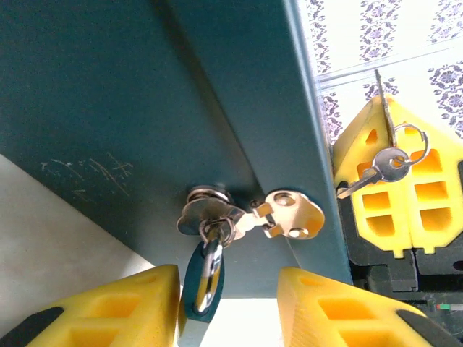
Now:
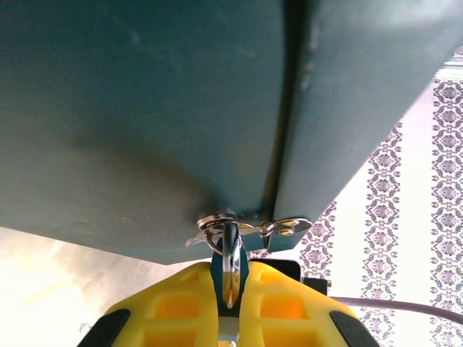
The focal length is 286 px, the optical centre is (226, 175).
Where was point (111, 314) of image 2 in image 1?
on the gripper
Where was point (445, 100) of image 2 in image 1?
out of view
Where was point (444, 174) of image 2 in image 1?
out of view
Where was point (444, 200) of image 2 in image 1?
out of view
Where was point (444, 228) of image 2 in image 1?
out of view
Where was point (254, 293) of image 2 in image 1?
moved
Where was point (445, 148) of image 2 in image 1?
out of view
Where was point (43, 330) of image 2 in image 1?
out of view
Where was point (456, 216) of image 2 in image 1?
out of view
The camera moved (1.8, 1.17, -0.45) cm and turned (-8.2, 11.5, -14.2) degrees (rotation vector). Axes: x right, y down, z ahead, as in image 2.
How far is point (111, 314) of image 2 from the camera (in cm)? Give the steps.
In image 1: it moves with the camera, so can't triangulate
Estimated depth ≈ 6.2 cm
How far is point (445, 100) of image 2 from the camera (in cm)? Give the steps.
In image 1: out of view, so can't triangulate
Estimated depth ≈ 66.2 cm
